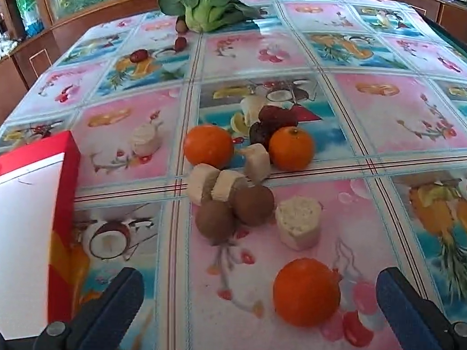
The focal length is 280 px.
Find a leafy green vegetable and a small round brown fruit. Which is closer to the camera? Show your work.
Leafy green vegetable: pixel (208, 4), depth: about 34.6 cm
Small round brown fruit: pixel (213, 219), depth: about 15.2 cm
Comparison: 15.2 < 34.6
Closer: small round brown fruit
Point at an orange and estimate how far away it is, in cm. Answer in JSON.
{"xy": [305, 290], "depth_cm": 11.6}
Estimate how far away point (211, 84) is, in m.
0.271
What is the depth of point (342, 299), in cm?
13.6
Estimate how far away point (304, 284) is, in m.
0.117
